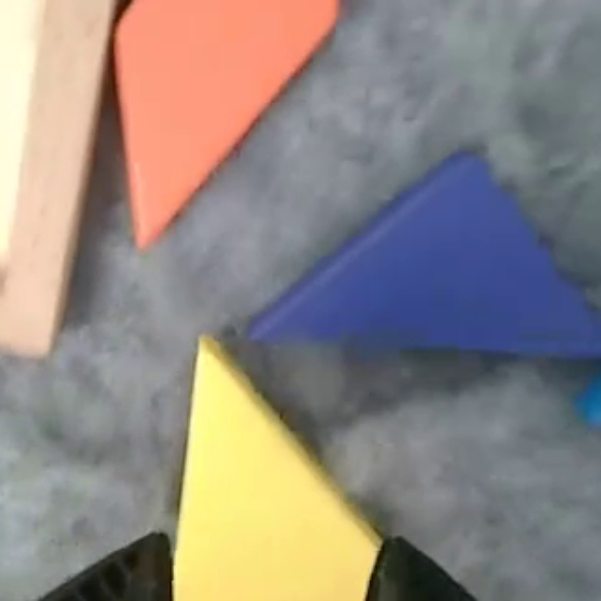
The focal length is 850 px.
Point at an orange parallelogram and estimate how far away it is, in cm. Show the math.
Location: (211, 79)
Opposite edges: (122, 16), (252, 126)
Apparent size = √((252 − 122)² + (126 − 16)²) = 170 px
Actual size ≈ 2.6 cm
Depth = focal length × actual size / apparent size = 850 × 2.6 / 170 = 13.0 cm
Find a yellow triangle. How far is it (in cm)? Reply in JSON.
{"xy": [258, 525], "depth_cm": 16.7}
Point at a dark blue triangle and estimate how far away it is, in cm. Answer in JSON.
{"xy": [445, 284], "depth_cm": 14.9}
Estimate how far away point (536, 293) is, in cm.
15.0
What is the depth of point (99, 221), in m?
0.151
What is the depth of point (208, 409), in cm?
15.7
